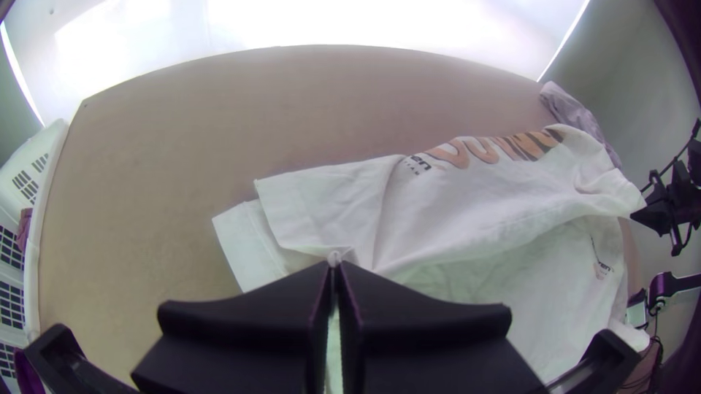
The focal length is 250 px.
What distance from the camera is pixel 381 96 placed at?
29.6cm

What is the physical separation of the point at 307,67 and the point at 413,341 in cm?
34.1

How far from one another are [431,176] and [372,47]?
29.0 centimetres

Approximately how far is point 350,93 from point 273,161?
139 mm

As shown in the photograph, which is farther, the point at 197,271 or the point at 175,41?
the point at 175,41

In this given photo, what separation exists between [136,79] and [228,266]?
0.345 m

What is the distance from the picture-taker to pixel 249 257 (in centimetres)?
16.3

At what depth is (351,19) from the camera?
0.502 metres

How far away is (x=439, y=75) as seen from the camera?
35.4cm

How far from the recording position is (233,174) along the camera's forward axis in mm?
213

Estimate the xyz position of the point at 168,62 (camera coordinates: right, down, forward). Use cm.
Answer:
(-39.4, -33.5, 43.9)

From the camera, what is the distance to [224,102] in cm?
25.6

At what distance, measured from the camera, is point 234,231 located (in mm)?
174

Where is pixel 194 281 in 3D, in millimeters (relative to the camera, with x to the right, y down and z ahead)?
(-106, 61, 165)

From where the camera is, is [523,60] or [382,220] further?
[523,60]

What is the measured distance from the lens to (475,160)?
229 millimetres

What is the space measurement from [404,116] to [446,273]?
19.2 centimetres

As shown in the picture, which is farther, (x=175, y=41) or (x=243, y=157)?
(x=175, y=41)

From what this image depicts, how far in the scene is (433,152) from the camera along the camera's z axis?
0.224m

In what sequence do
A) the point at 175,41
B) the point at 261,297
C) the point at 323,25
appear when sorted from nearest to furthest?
1. the point at 261,297
2. the point at 175,41
3. the point at 323,25

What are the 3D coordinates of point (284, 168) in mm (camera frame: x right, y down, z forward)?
(-44, -30, 224)

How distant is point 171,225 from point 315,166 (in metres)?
0.140

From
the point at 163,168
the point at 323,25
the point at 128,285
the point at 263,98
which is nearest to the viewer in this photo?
the point at 128,285
